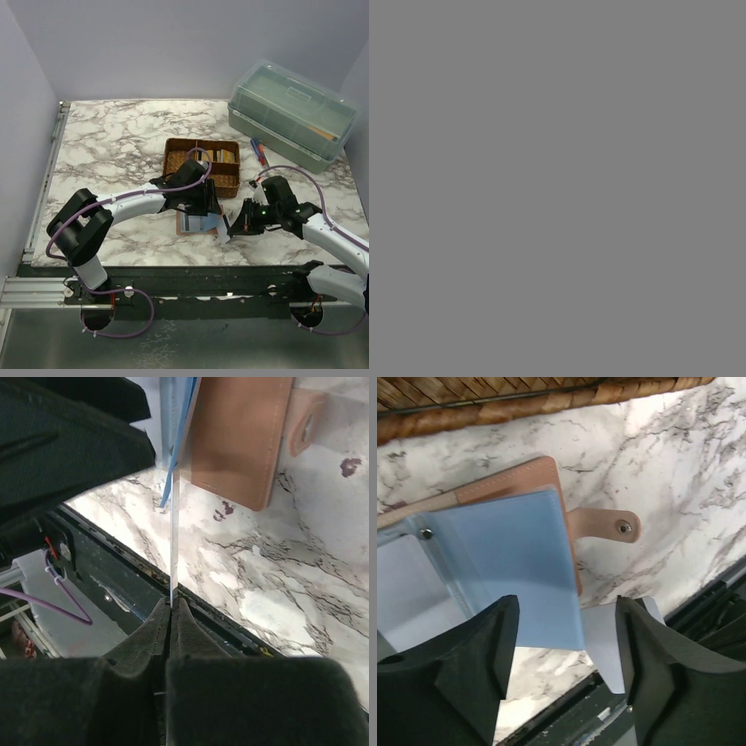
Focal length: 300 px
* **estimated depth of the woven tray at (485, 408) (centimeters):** 7.8
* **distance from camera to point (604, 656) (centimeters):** 18.6
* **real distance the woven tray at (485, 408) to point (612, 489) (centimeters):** 15.1
